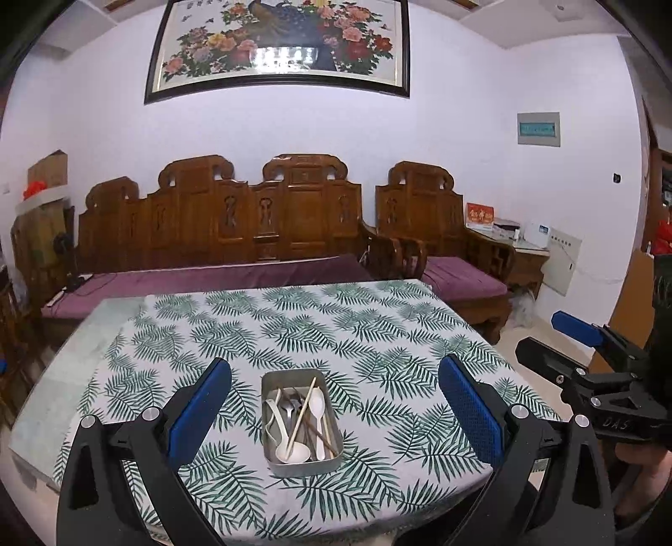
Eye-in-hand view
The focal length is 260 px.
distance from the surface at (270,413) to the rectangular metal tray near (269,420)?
Approximately 21 mm.
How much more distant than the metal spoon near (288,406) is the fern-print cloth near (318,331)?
Around 253 mm, I think.
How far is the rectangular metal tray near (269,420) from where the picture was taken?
Looks like 423 mm.
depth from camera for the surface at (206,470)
That's 306 mm.
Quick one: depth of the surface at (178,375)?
Roughly 496 mm.
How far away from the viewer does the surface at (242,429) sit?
Estimated at 399 mm.
